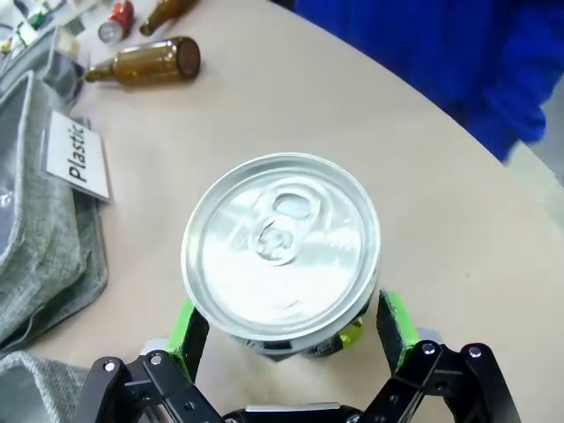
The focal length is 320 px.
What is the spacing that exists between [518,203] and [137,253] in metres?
0.316

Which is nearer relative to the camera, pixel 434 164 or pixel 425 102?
pixel 434 164

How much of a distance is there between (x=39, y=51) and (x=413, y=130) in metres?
0.741

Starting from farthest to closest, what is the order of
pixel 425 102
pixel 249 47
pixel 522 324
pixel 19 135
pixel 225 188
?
pixel 249 47 → pixel 425 102 → pixel 19 135 → pixel 522 324 → pixel 225 188

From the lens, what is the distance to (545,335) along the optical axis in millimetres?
155

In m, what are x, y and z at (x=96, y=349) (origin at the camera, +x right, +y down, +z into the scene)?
(-0.153, 0.108, 0.215)

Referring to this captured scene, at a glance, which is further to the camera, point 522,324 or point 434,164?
point 434,164

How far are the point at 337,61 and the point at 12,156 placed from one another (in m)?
0.464

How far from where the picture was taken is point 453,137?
0.245m

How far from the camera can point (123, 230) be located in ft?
0.873

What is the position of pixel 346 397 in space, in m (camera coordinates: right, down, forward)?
(0.039, 0.110, 0.171)

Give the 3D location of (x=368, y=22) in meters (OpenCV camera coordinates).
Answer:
(0.102, -0.231, 0.322)

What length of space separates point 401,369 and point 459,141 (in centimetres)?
22.3

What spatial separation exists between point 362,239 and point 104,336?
23.5cm

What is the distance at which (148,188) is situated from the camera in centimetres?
28.3

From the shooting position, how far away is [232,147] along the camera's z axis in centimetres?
28.5

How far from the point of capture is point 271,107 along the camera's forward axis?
0.301m

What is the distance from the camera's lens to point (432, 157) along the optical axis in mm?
239

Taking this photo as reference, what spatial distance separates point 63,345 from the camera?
22.2 cm

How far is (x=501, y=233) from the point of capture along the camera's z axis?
197 millimetres

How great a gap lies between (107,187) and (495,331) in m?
0.362

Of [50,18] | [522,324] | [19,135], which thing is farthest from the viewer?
[50,18]

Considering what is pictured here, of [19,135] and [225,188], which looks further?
[19,135]
